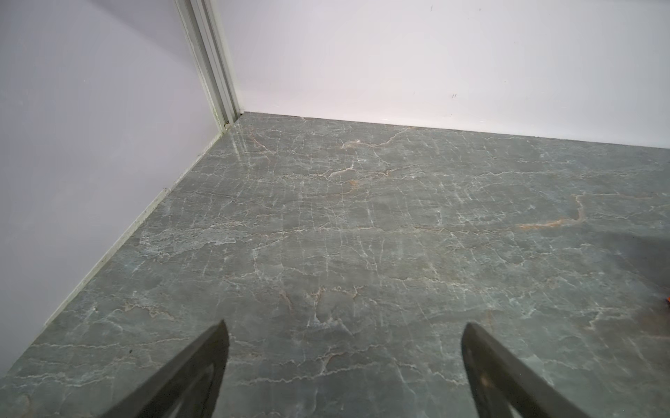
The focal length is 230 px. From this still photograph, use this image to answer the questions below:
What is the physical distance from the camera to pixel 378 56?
0.37 meters

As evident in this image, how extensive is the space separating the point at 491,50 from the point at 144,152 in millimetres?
481

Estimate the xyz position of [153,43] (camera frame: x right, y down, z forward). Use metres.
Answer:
(-0.232, -0.190, 0.294)

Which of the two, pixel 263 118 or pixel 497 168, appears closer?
pixel 497 168

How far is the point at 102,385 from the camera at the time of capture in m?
0.16

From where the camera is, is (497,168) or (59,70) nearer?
(59,70)

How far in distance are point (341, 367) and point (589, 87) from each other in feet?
1.64

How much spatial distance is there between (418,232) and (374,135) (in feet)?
0.62

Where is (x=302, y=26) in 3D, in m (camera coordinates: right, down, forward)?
(-0.055, -0.254, 0.357)

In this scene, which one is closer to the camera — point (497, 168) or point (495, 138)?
point (497, 168)

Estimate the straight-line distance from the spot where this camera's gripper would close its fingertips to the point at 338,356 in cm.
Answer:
9.4

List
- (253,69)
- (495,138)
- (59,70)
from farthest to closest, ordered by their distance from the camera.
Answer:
(253,69) > (495,138) > (59,70)

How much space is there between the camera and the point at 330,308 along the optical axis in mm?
196

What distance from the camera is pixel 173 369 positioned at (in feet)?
0.23

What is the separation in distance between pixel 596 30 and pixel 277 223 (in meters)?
0.48

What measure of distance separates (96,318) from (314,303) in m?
0.17

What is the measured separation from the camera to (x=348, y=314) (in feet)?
0.63

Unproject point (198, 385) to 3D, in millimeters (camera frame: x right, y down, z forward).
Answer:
(-48, 56, 79)

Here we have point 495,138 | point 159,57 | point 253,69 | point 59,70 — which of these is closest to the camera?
point 59,70

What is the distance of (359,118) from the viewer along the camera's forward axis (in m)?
0.41

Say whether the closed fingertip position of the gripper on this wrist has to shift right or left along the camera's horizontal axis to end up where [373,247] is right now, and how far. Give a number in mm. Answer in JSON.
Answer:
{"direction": "right", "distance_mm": 35}

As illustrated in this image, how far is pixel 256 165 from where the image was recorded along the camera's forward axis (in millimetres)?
325

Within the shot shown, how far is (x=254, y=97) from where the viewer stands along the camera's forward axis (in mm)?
436

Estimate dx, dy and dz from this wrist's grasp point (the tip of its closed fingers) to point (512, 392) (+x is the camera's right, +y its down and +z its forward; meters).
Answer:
(0.050, -0.001, -0.027)

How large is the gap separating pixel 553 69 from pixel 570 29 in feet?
0.15

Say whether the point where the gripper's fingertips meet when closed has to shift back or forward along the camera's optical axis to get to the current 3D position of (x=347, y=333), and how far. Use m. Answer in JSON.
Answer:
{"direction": "forward", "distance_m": 0.089}

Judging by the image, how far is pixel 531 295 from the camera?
204 mm
